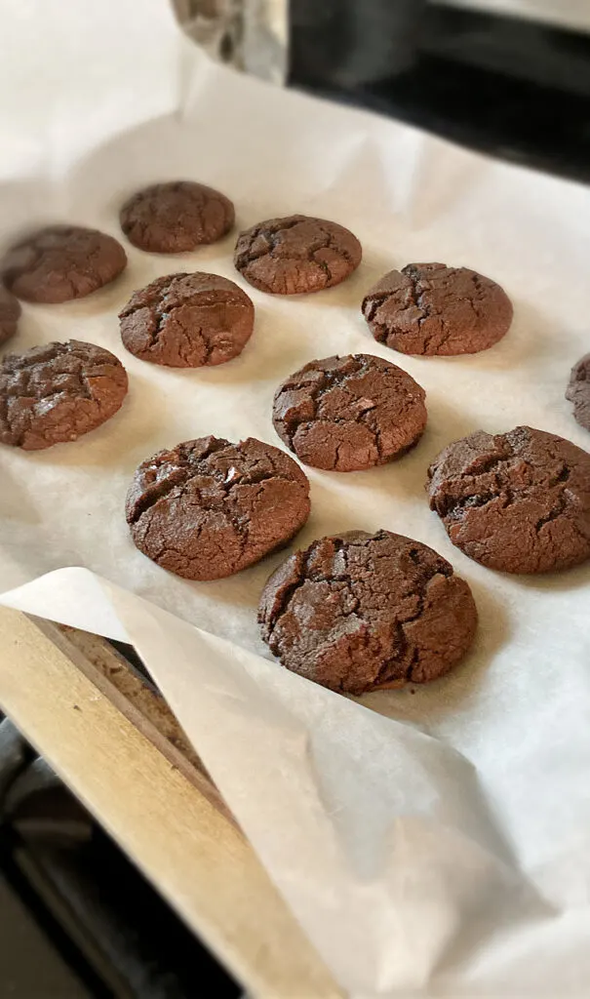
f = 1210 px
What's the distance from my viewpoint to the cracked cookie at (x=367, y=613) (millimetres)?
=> Somewhere near 356 millimetres.
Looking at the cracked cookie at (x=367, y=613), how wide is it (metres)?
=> 0.064 metres
